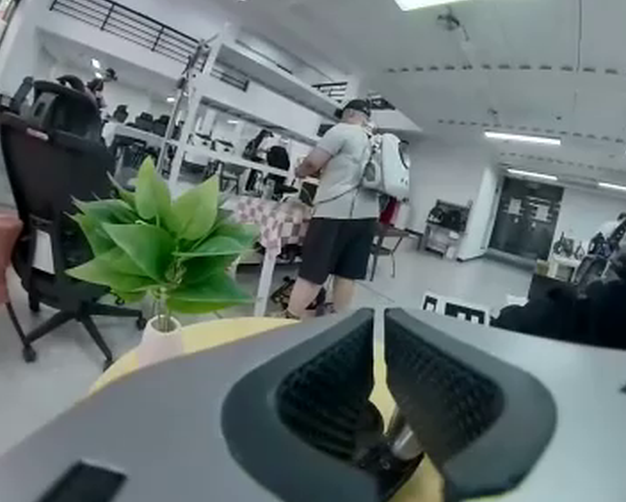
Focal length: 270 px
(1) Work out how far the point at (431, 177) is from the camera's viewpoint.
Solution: The point at (431, 177) sits about 4.86 meters away.
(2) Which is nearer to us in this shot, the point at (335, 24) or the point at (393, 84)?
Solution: The point at (335, 24), it seems.
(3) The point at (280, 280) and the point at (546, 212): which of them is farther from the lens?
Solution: I think the point at (546, 212).
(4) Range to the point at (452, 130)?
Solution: Looks like 4.17 meters.
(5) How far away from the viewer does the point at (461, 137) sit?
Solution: I'd say 4.20 meters.
